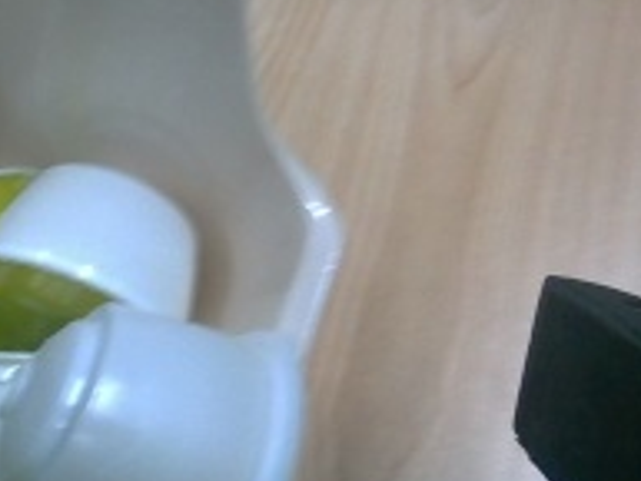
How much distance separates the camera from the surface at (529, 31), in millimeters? roughly 230 mm
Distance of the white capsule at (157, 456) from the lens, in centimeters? roughly 9.2 cm
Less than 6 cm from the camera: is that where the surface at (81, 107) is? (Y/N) N
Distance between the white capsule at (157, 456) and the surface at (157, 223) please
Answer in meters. roughly 0.054 m
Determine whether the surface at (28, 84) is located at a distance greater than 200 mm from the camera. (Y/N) N
